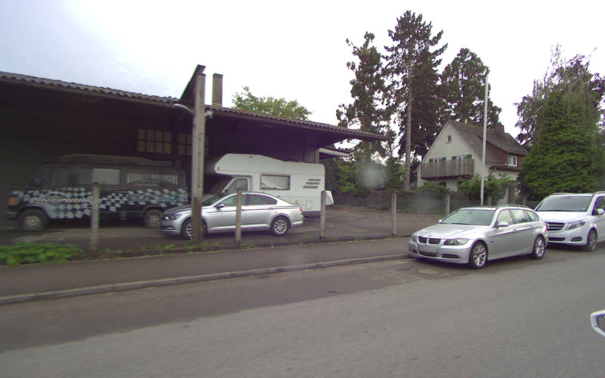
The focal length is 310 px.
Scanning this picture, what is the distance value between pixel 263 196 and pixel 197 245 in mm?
2177

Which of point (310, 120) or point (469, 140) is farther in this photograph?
point (469, 140)

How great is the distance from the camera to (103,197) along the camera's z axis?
10371 millimetres

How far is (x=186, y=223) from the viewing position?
9.13 m

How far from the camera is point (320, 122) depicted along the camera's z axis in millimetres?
13660

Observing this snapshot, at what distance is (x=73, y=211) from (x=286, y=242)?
22.7ft

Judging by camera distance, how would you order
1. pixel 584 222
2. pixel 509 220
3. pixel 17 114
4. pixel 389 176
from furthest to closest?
1. pixel 389 176
2. pixel 17 114
3. pixel 584 222
4. pixel 509 220

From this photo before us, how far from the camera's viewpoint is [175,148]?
1385 cm

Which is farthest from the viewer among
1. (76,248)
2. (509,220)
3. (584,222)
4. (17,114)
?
(17,114)

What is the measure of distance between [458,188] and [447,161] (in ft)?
12.1

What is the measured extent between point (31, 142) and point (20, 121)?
73 cm

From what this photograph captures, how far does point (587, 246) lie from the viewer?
32.5ft

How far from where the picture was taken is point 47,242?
6689mm

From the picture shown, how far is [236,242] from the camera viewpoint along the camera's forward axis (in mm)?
8694

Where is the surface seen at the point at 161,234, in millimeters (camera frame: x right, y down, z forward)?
(-4315, 1335, 9527)

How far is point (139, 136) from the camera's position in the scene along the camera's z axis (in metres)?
13.2

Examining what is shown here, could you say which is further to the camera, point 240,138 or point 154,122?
point 240,138

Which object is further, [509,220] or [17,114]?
[17,114]

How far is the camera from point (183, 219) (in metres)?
9.00

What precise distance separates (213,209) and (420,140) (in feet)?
141

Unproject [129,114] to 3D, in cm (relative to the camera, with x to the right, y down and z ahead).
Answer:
(-723, -298, 1306)

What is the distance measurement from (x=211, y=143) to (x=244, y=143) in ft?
5.34

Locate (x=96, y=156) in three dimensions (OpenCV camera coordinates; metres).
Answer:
(-6.90, -1.06, 10.46)
